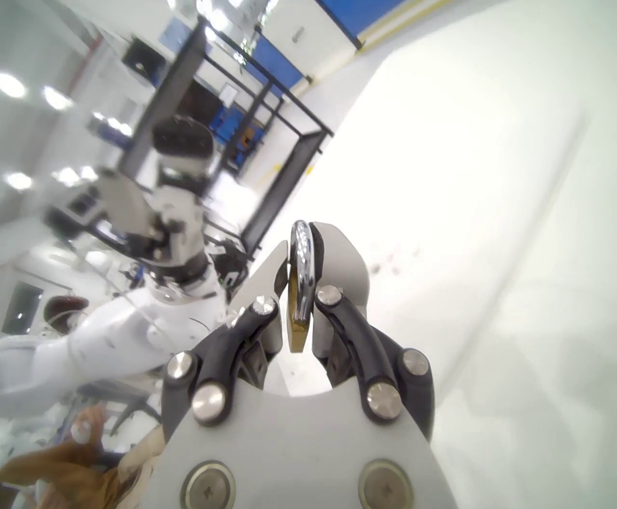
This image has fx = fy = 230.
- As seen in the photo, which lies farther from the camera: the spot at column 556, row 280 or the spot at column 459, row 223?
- The spot at column 459, row 223.
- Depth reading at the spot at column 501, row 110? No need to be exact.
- Approximately 8 inches.
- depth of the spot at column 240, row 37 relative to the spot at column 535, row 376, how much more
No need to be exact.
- Approximately 148 inches.
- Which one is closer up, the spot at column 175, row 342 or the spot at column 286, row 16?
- The spot at column 175, row 342.
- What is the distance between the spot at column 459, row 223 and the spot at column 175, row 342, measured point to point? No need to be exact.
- Approximately 13 inches.
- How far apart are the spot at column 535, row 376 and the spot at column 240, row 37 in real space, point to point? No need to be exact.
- Approximately 213 inches.
